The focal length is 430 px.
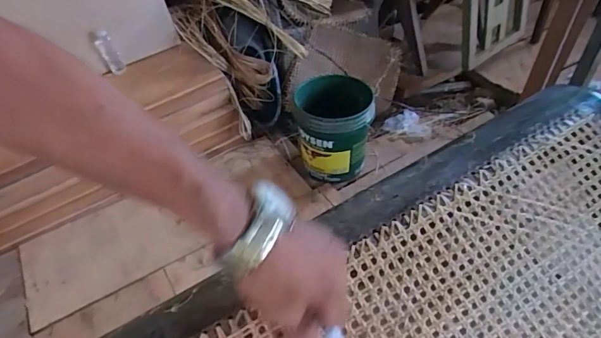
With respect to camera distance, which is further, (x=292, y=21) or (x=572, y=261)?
(x=292, y=21)

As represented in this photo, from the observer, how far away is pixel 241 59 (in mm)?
1759

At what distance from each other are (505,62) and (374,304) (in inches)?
80.77

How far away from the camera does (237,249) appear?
30.8 cm

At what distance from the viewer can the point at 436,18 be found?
2.401m

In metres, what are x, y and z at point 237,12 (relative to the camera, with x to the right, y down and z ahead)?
(-0.255, -0.632, 1.743)

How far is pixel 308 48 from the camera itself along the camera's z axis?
176.7cm

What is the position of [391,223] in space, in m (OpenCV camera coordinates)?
(0.095, 0.056, 0.449)

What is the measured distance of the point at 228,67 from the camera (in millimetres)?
1773

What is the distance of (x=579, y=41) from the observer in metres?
1.609

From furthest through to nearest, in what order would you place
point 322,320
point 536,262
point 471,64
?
point 471,64 > point 536,262 > point 322,320

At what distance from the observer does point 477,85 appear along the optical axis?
83.52 inches

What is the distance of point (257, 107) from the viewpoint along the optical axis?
1822 mm

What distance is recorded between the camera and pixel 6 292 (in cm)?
145.1

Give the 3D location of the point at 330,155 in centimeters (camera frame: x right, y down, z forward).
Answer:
(11.1, -5.0, 158.3)

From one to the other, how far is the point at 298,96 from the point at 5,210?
1.116 metres

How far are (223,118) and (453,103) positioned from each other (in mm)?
1155

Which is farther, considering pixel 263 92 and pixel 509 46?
pixel 509 46

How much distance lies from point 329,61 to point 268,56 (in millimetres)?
268

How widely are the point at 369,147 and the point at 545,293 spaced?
1.439 meters

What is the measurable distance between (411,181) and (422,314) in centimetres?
14.6

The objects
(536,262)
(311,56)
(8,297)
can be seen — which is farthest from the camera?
(311,56)

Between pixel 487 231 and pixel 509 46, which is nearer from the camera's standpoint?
pixel 487 231
